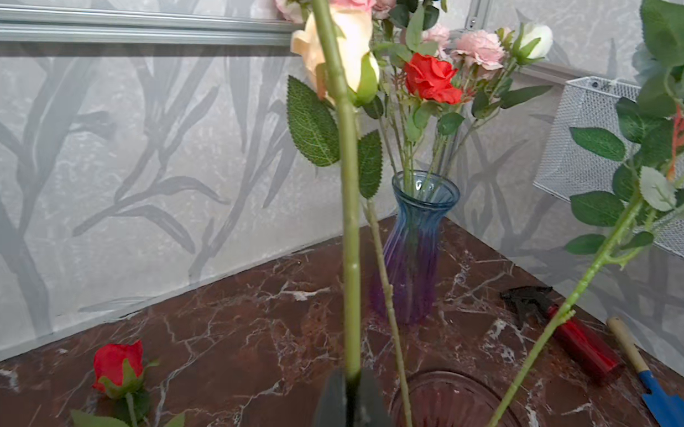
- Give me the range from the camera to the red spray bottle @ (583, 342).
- roughly 583 mm
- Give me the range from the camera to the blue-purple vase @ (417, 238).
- roughly 558 mm
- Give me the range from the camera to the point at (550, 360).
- roughly 596 mm
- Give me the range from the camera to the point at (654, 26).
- roughly 233 mm
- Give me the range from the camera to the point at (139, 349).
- roughly 501 mm
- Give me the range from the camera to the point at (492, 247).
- roughly 891 mm
